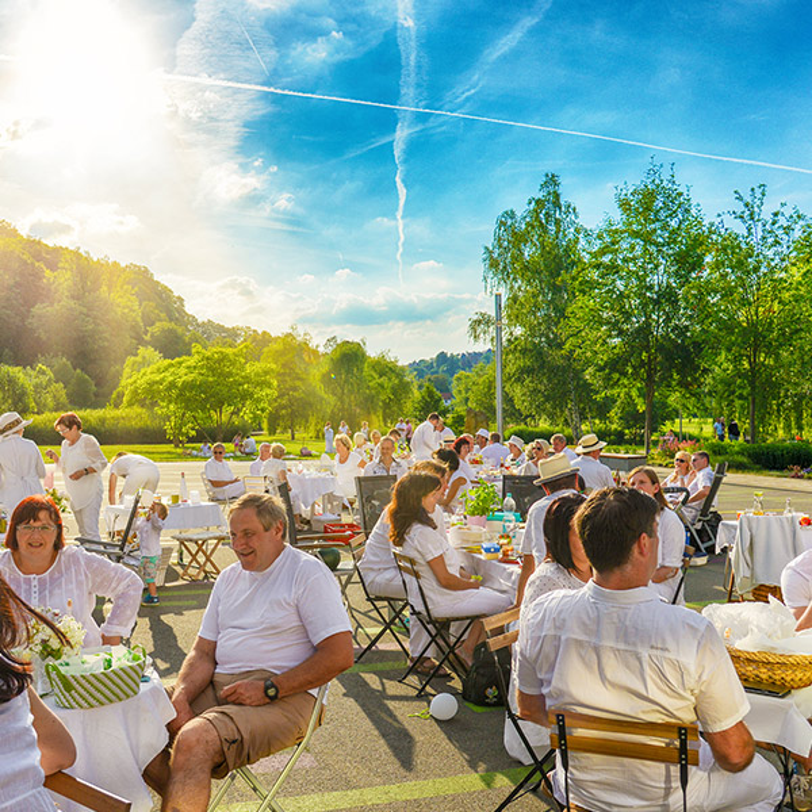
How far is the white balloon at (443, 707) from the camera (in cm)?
469.1
